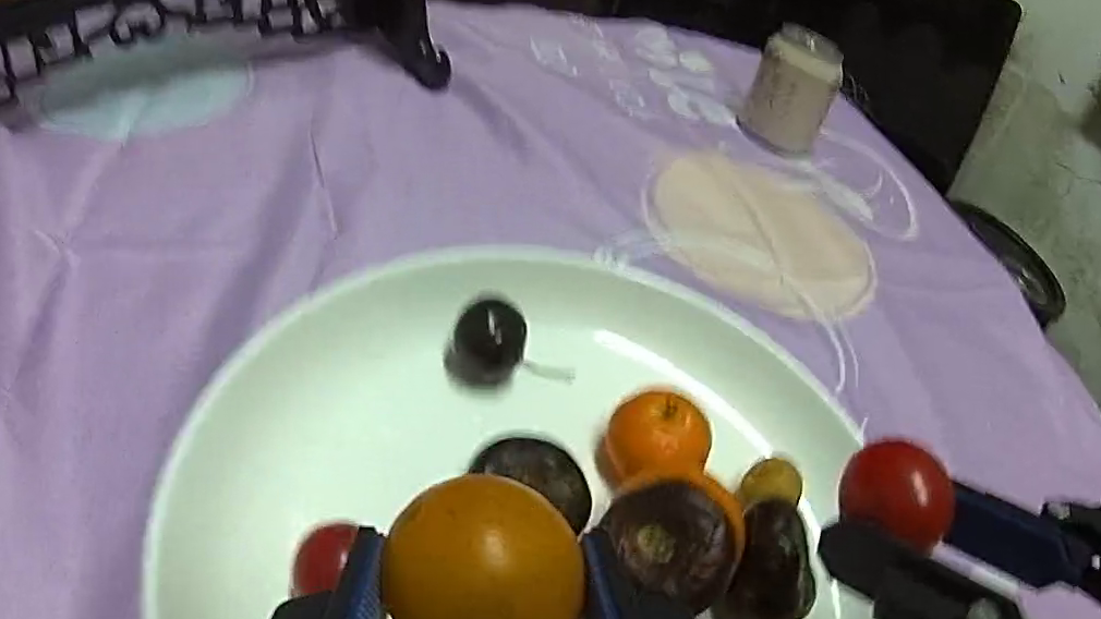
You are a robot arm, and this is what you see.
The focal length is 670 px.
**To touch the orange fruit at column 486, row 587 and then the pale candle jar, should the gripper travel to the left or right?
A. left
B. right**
B. right

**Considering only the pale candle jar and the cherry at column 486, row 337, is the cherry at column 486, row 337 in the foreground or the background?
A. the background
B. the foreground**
B. the foreground

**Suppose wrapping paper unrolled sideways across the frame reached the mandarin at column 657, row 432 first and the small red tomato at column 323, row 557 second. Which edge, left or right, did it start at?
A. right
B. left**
A. right

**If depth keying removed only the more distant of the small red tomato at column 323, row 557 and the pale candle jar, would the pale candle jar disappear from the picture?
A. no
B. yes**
B. yes

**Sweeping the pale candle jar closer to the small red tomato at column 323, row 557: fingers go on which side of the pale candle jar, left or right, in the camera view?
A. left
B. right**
B. right

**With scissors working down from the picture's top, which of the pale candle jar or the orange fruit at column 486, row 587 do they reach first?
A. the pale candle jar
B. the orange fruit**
A. the pale candle jar

